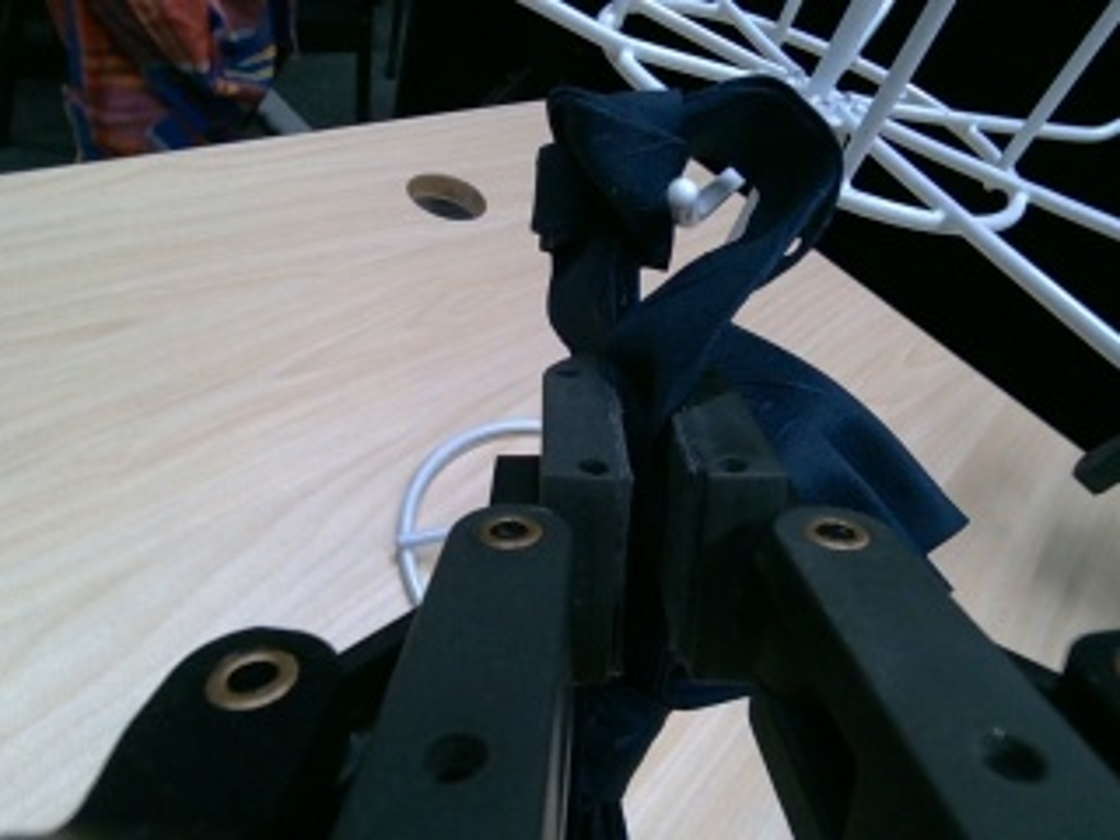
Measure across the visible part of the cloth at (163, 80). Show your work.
Actual size ≈ 22.5 cm
Edges: (68, 80), (271, 80)
Apparent size = 271 − 68 = 203 px
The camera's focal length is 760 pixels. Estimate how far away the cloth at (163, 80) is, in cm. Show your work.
Distance from the camera = focal length × actual size ÷ apparent size = 760 × 22.5 ÷ 203 = 84.2 cm
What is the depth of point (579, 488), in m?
0.082
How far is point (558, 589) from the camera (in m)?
0.067
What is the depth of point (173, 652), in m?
0.242
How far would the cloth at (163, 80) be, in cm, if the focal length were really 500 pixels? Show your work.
Distance from the camera = focal length × actual size ÷ apparent size = 500 × 22.5 ÷ 203 = 55.4 cm
